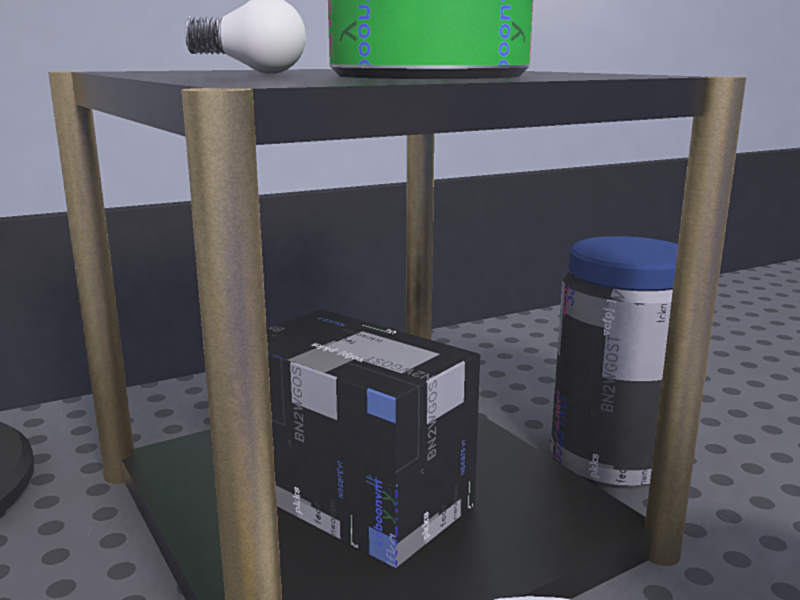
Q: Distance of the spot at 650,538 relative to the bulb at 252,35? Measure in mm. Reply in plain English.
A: It comes to 311 millimetres.
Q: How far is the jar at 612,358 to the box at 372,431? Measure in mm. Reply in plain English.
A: It's about 156 millimetres.
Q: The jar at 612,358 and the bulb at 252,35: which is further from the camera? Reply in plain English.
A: The jar, I'd say.
